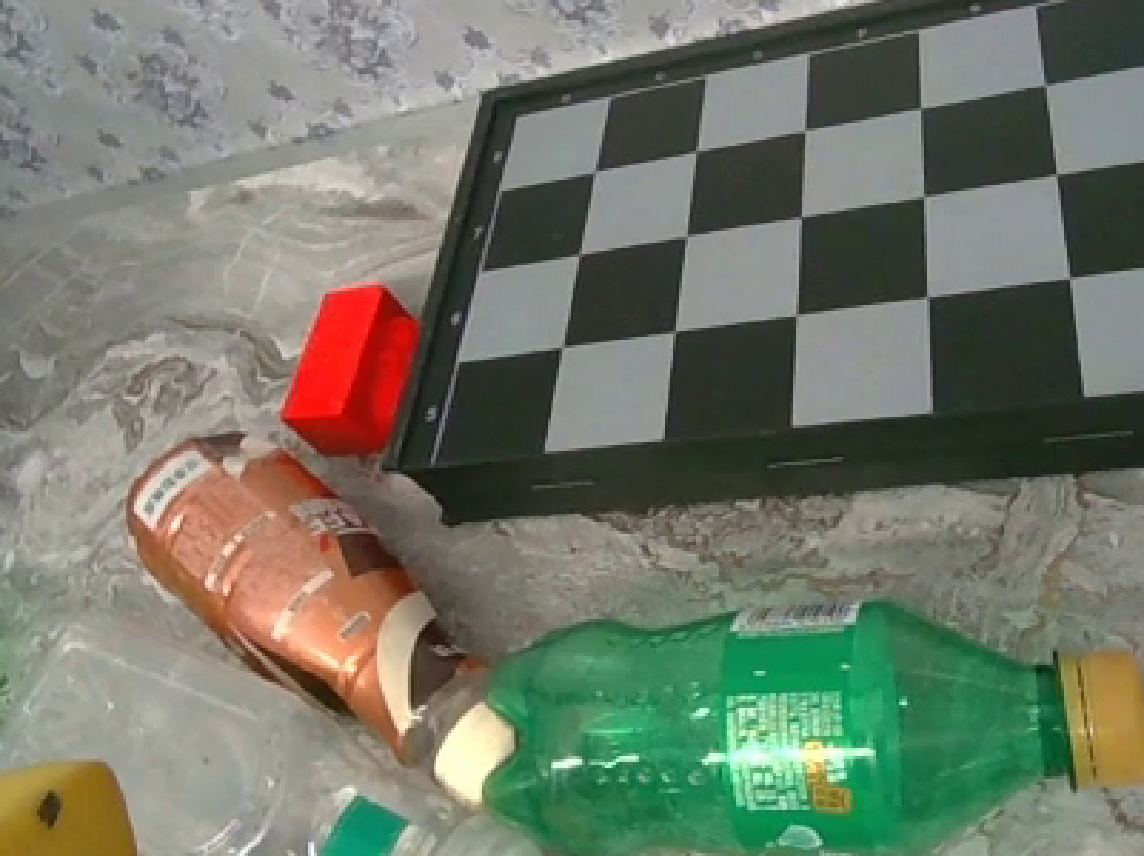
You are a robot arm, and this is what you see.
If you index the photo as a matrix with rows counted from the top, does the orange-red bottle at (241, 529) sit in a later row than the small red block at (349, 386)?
yes
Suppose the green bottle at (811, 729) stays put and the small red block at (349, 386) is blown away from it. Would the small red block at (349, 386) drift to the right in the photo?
no
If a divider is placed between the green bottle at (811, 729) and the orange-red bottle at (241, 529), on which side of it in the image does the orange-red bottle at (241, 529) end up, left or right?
left
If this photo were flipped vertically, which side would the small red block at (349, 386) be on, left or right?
left
